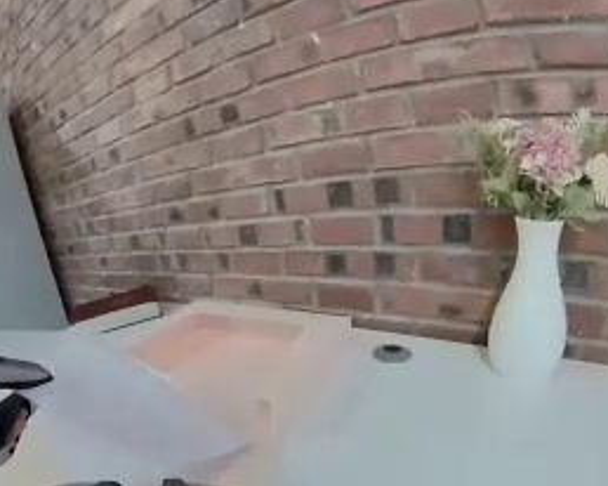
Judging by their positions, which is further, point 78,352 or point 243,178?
point 243,178

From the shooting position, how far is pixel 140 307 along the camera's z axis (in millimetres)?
799

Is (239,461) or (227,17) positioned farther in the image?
(227,17)

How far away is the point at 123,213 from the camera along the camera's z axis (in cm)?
92.8

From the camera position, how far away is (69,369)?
0.308 meters

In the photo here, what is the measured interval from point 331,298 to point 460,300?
0.235m

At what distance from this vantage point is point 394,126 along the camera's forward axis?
0.611 metres

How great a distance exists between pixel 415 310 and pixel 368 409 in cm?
24.5

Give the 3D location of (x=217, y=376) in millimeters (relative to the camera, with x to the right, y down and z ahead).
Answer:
(-130, 219, 556)

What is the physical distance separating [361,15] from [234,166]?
361 mm

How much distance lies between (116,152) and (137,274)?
1.192 ft

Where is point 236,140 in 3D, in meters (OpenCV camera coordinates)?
(-0.125, -0.210, 0.729)

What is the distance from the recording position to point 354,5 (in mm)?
577

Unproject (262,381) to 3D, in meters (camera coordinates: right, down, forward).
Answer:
(-0.054, 0.212, 0.539)

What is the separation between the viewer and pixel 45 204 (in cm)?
110.3

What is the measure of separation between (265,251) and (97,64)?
670 mm

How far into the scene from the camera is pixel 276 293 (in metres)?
0.785

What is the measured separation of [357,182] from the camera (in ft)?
2.166

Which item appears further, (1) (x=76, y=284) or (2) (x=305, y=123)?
(1) (x=76, y=284)

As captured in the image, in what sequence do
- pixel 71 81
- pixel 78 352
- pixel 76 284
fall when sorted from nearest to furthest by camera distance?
pixel 78 352 → pixel 71 81 → pixel 76 284

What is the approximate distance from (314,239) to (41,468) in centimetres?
61.0

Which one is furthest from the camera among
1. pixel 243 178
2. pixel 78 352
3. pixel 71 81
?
pixel 71 81

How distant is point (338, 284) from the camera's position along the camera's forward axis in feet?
2.371
